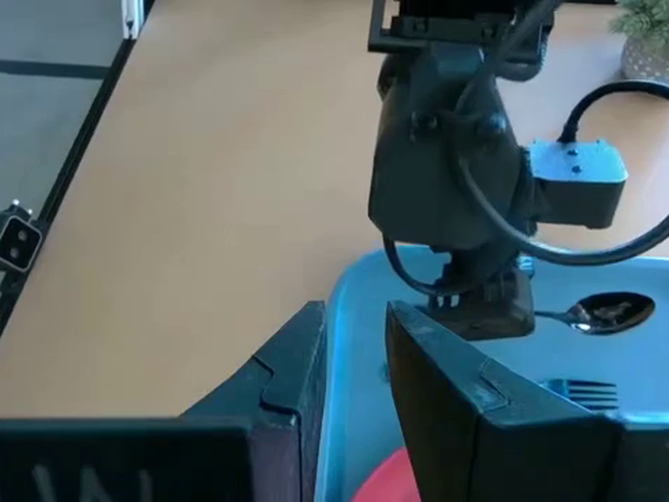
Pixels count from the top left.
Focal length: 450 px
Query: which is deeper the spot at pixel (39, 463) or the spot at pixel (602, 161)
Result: the spot at pixel (602, 161)
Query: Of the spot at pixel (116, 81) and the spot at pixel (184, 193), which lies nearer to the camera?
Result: the spot at pixel (184, 193)
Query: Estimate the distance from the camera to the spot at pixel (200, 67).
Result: roughly 22.4 inches
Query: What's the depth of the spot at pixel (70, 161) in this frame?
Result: roughly 19.9 inches
